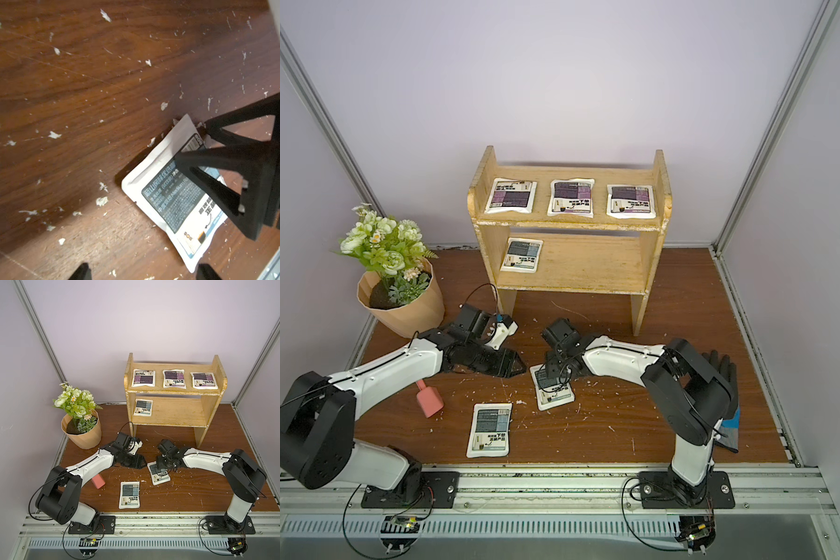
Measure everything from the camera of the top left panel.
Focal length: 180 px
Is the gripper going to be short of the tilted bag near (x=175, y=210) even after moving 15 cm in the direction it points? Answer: No.
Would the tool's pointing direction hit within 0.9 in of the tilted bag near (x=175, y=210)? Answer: No.
